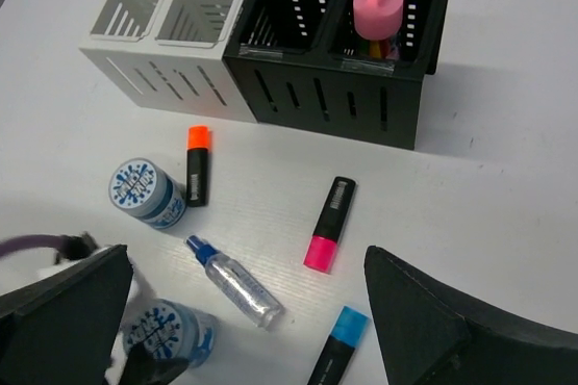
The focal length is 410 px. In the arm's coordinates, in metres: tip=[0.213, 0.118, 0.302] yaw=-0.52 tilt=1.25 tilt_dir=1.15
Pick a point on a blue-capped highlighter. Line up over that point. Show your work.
Blue-capped highlighter: pixel (340, 347)
Spot straight below the gripper: (341, 320)
Error right in the image ≈ -0.002 m
Error up in the image ≈ -0.024 m
Image right, in the arm's axes = (cos(yaw), sin(yaw)) = (cos(-0.52), sin(-0.52)) = (0.868, -0.497)
Image up, in the arm's axes = (-sin(yaw), cos(yaw)) = (0.497, 0.868)
Move = error right · image right + error up · image up = -0.002 · (0.868, -0.497) + (-0.024) · (0.497, 0.868) = (-0.014, -0.020) m
Goal = tip + move = (0.213, 0.118) + (-0.014, -0.020) = (0.199, 0.098) m
Length of the move = √((-0.014)² + (-0.020)²) = 0.024 m
Lined up before moving (within 0.02 m)? 0.024 ≥ 0.02, so no
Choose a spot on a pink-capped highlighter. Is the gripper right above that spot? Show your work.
Pink-capped highlighter: pixel (323, 247)
Spot straight below the gripper: (341, 320)
Error right in the image ≈ -0.014 m
Error up in the image ≈ 0.073 m
Image right, in the arm's axes = (cos(yaw), sin(yaw)) = (cos(-0.52), sin(-0.52)) = (0.868, -0.497)
Image up, in the arm's axes = (-sin(yaw), cos(yaw)) = (0.497, 0.868)
Move = error right · image right + error up · image up = -0.014 · (0.868, -0.497) + 0.073 · (0.497, 0.868) = (0.024, 0.070) m
Goal = tip + move = (0.213, 0.118) + (0.024, 0.070) = (0.237, 0.188) m
Length of the move = √(0.024² + 0.070²) = 0.074 m
Lined up (within 0.02 m)? 0.074 ≥ 0.02, so no
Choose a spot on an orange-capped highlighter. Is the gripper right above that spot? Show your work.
Orange-capped highlighter: pixel (198, 133)
Spot straight below the gripper: (341, 320)
Error right in the image ≈ -0.163 m
Error up in the image ≈ 0.229 m
Image right, in the arm's axes = (cos(yaw), sin(yaw)) = (cos(-0.52), sin(-0.52)) = (0.868, -0.497)
Image up, in the arm's axes = (-sin(yaw), cos(yaw)) = (0.497, 0.868)
Move = error right · image right + error up · image up = -0.163 · (0.868, -0.497) + 0.229 · (0.497, 0.868) = (-0.028, 0.280) m
Goal = tip + move = (0.213, 0.118) + (-0.028, 0.280) = (0.185, 0.398) m
Length of the move = √((-0.028)² + 0.280²) = 0.281 m
Lined up (within 0.02 m)? 0.281 ≥ 0.02, so no
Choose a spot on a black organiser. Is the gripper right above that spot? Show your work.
Black organiser: pixel (296, 65)
Spot straight below the gripper: (341, 320)
Error right in the image ≈ -0.012 m
Error up in the image ≈ 0.213 m
Image right, in the arm's axes = (cos(yaw), sin(yaw)) = (cos(-0.52), sin(-0.52)) = (0.868, -0.497)
Image up, in the arm's axes = (-sin(yaw), cos(yaw)) = (0.497, 0.868)
Move = error right · image right + error up · image up = -0.012 · (0.868, -0.497) + 0.213 · (0.497, 0.868) = (0.095, 0.191) m
Goal = tip + move = (0.213, 0.118) + (0.095, 0.191) = (0.308, 0.309) m
Length of the move = √(0.095² + 0.191²) = 0.213 m
Lined up (within 0.02 m)? 0.213 ≥ 0.02, so no
